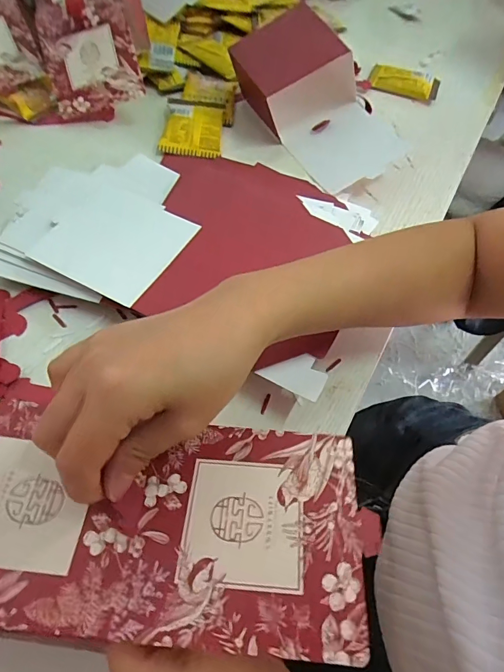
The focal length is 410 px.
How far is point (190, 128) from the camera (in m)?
0.46
